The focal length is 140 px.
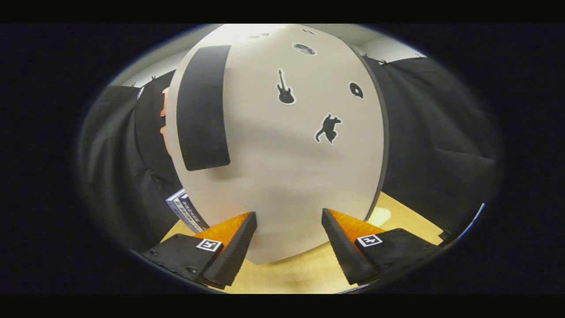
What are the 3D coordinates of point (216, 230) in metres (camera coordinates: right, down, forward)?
(-0.063, 0.069, 0.108)

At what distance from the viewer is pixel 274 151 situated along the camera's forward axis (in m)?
0.17

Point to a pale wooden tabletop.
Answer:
(300,276)

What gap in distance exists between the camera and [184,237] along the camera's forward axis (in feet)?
0.25

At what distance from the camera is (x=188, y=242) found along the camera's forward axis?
2.83 inches

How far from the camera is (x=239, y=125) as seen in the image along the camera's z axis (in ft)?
0.47

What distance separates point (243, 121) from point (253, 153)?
0.04m

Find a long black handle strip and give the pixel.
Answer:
(203, 108)

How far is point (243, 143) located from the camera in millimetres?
151

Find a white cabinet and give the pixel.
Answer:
(282, 159)

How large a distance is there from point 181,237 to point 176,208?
434mm

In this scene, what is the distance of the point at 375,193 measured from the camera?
0.34 metres

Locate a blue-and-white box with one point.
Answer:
(183, 210)

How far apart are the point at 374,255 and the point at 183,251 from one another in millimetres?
123

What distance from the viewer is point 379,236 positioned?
0.08m

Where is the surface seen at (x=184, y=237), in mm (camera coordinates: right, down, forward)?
(-77, 64, 75)

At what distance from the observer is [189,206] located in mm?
377
